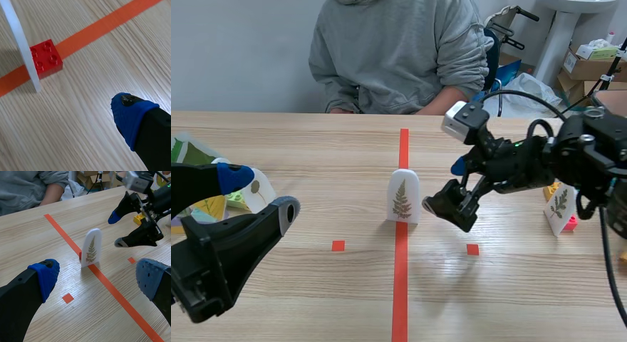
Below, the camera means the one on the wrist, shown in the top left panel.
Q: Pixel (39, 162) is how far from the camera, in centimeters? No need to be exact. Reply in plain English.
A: From the viewpoint of this photo, pixel (39, 162) is 18 centimeters away.
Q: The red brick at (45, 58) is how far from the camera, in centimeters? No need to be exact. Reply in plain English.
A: From the viewpoint of this photo, the red brick at (45, 58) is 19 centimeters away.
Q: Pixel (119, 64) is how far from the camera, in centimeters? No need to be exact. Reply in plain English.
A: From the viewpoint of this photo, pixel (119, 64) is 22 centimeters away.
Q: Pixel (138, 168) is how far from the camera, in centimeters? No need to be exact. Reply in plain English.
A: From the viewpoint of this photo, pixel (138, 168) is 19 centimeters away.
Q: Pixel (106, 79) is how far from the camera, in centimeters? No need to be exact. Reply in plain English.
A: From the viewpoint of this photo, pixel (106, 79) is 21 centimeters away.
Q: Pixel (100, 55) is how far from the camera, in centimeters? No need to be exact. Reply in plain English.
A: From the viewpoint of this photo, pixel (100, 55) is 22 centimeters away.
